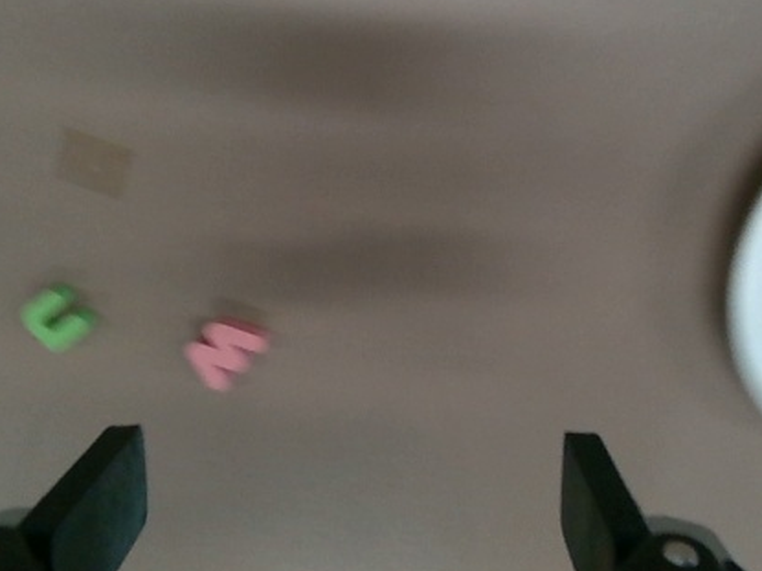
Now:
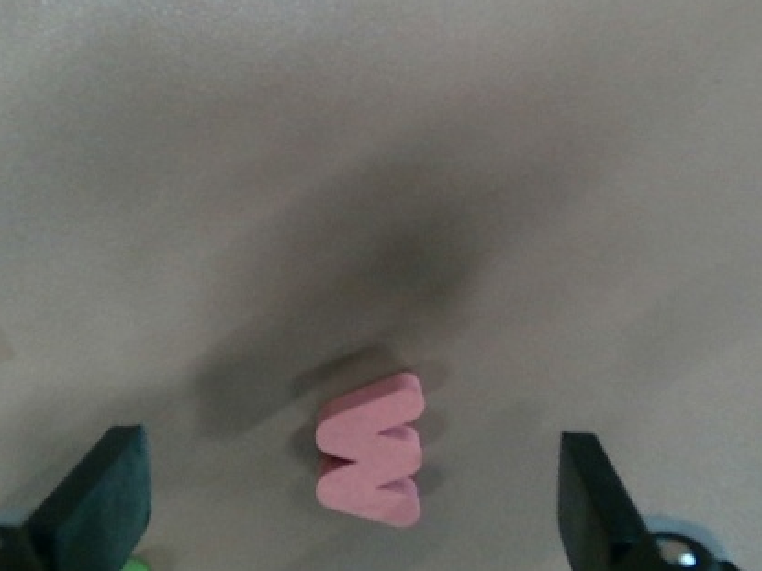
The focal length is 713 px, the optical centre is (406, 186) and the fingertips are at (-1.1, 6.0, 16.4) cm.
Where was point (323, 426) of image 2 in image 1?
[211, 323]
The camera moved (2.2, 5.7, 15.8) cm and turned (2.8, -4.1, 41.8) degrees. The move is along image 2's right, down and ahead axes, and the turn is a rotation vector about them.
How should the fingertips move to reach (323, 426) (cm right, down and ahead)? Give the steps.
In image 1: (211, 323)
Lens distortion: small
With the camera's turn undone = (211, 323) rotated by (-2.8, 4.1, -41.8) degrees = (411, 433)
Disparity in x = 411 − 323 = 88 px
Pixels from centre = 411 − 406 = 5 px
Depth = (focal length × move right − pixels from centre × move ahead) / disparity = (713 × 2.2 − 5 × 15.8) / 88 = (1568.6 − 79) / 88 = 1489.6 / 88 = 16.9 cm
Right of the camera = (x − centre x) × depth / focal length = (323 − 406) × 16.9 / 713 = -2.0 cm
Down from the camera = (y − centre y) × depth / focal length = (426 − 186) × 16.9 / 713 = 5.7 cm
Offset = (right, down, depth) − fingertips = (-2.0, 5.7, 16.9) − (-1.1, 6.0, 16.4) = (-0.9, -0.3, 0.5) cm
Between the fingers? maybe
